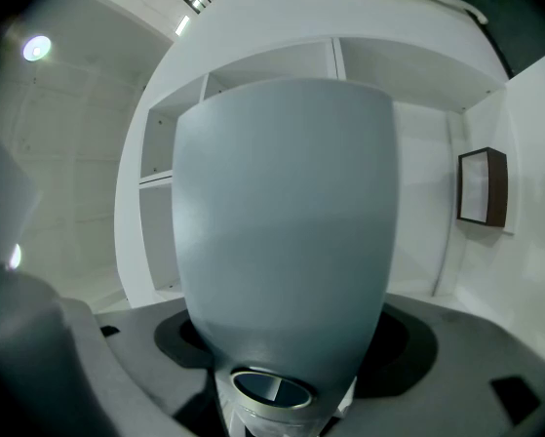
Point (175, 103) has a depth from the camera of 39.4 cm.
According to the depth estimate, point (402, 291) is 38.7 cm from the camera.
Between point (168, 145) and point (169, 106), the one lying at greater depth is point (168, 145).
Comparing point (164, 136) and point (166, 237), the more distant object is point (166, 237).
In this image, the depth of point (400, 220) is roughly 37.8 cm.
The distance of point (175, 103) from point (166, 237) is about 50.4 cm.
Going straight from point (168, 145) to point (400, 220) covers 88.7 cm.
